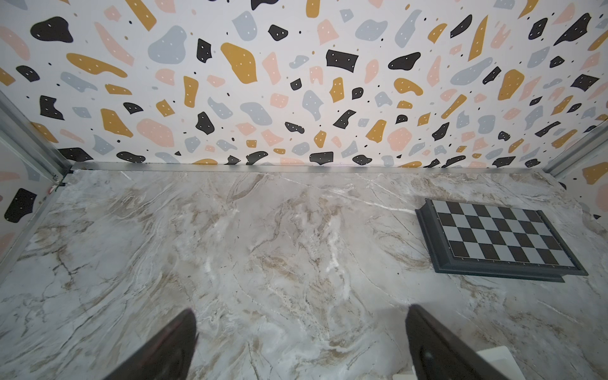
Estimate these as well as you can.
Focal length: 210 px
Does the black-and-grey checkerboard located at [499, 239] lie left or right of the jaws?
right
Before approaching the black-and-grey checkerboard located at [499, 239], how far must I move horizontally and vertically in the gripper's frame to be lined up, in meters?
0.35 to the right, then 0.15 down
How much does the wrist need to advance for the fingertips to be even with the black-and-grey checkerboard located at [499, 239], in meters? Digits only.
0.24
